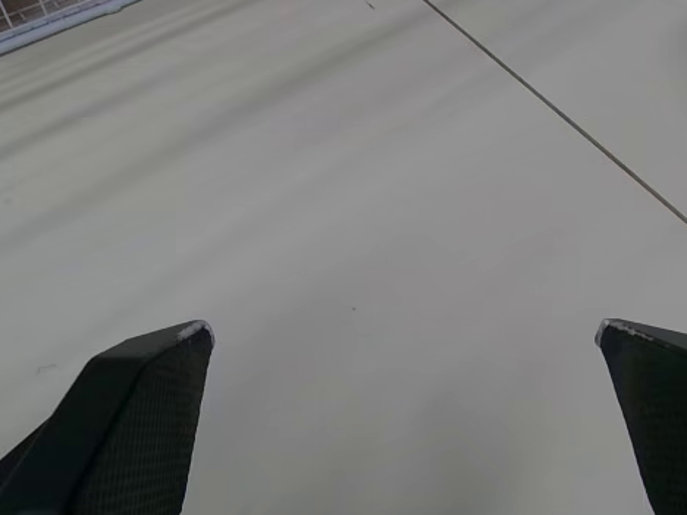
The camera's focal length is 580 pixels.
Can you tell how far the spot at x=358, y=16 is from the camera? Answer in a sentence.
In camera coordinates, the spot at x=358, y=16 has a depth of 29.7 centimeters.

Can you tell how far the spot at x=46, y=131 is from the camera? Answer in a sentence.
In camera coordinates, the spot at x=46, y=131 has a depth of 24.4 centimeters.

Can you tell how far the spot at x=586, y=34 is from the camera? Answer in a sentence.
In camera coordinates, the spot at x=586, y=34 has a depth of 30.4 centimeters.

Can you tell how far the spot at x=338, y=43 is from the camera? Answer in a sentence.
In camera coordinates, the spot at x=338, y=43 has a depth of 28.6 centimeters.

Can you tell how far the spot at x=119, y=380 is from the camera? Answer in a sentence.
In camera coordinates, the spot at x=119, y=380 has a depth of 7.0 centimeters.

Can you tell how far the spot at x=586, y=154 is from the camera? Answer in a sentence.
In camera coordinates, the spot at x=586, y=154 has a depth of 26.1 centimeters.

